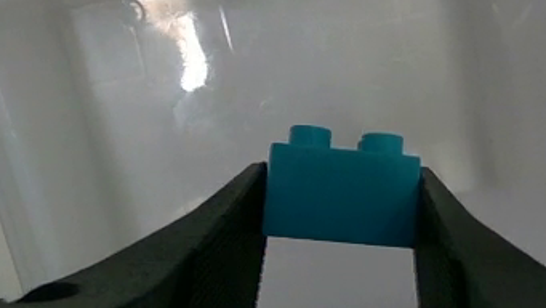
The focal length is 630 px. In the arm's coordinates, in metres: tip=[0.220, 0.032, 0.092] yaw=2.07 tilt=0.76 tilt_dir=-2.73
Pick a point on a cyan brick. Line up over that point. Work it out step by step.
Cyan brick: at (341, 185)
Going straight down, the gripper lands at: (338, 178)
Gap right in the image ≈ 0.000 m
Gap up in the image ≈ 0.002 m
Image right, in the arm's axes = (cos(yaw), sin(yaw)) = (cos(2.07), sin(2.07)) = (-0.479, 0.878)
Image up, in the arm's axes = (-sin(yaw), cos(yaw)) = (-0.878, -0.479)
Move = gap right · image right + gap up · image up = 0.000 · (-0.479, 0.878) + 0.002 · (-0.878, -0.479) = (-0.002, -0.001) m
Target = tip + move = (0.220, 0.032) + (-0.002, -0.001) = (0.218, 0.031) m
Distance to move = √((-0.002)² + (-0.001)²) = 0.002 m
Already lined up (within 0.02 m)? 0.002 < 0.02, so yes
